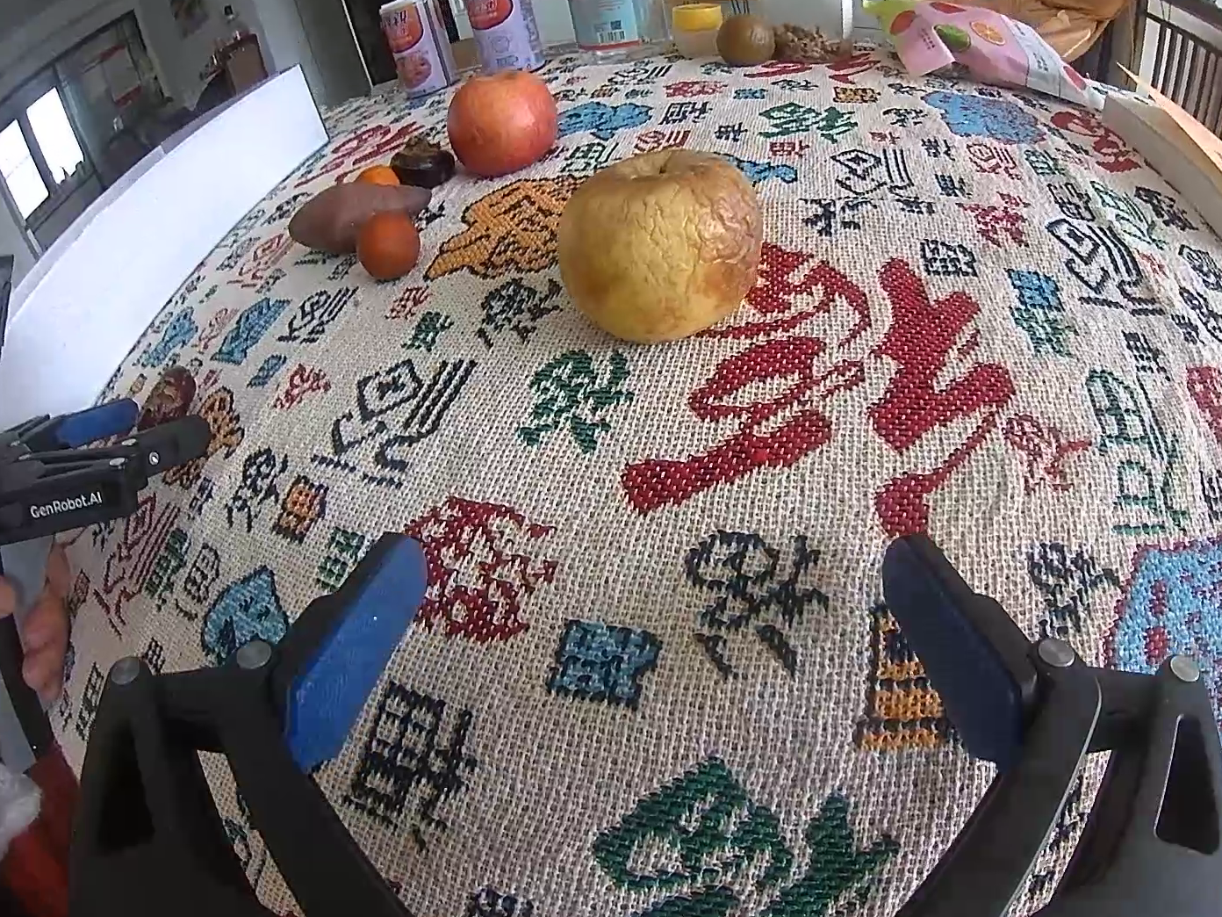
Scanning this photo from top to bottom, which of the yellow wrinkled apple or the dark round fruit located at (x=743, y=39) do you reach last?
[A] the dark round fruit [B] the yellow wrinkled apple
Answer: B
If the camera focused exactly on the yellow wrinkled apple, would the dark round fruit located at (x=743, y=39) be blurred because it lies behind the focus or in front of the focus?
[A] behind the focus [B] in front of the focus
Answer: A
Which half, bottom or top, does the snack bag located at (x=933, y=35) occupy after the frame is given a three-quarter turn anticlockwise?
[A] top [B] bottom
Answer: B
Which would a lidar pulse from the camera bounce back from later: the yellow wrinkled apple or the dark round fruit located at (x=743, y=39)?
[A] the dark round fruit [B] the yellow wrinkled apple
Answer: A
Of the right or left border of the picture, which does the snack bag located at (x=933, y=35) sit nearer to?
[A] left [B] right
Answer: B
